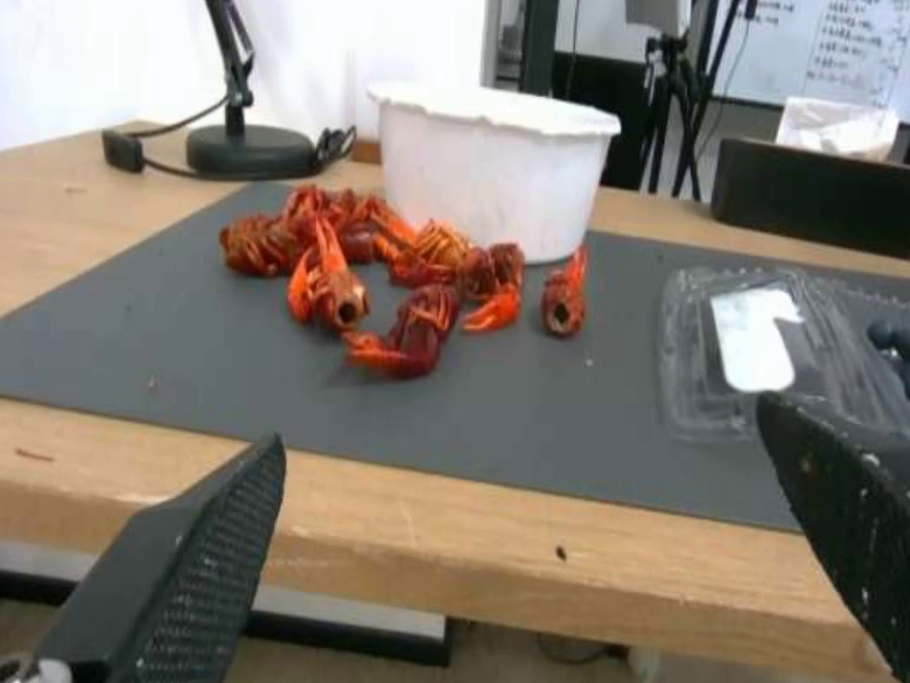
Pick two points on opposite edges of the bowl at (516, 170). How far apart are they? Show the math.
Real size: about 18.6 cm
Edge pixels: (379, 125), (594, 196)
Apparent size = sqrt((594 - 379)^2 + (196 - 125)^2) = 226 px
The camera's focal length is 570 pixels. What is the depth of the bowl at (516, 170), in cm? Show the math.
Depth = focal length * real size / apparent size = 570 * 18.6 / 226 = 46.9 cm
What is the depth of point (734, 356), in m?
0.331
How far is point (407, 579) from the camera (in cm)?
21.6
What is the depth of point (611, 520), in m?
0.236
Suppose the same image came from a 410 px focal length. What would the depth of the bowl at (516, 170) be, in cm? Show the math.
Depth = focal length * real size / apparent size = 410 * 18.6 / 226 = 33.7 cm
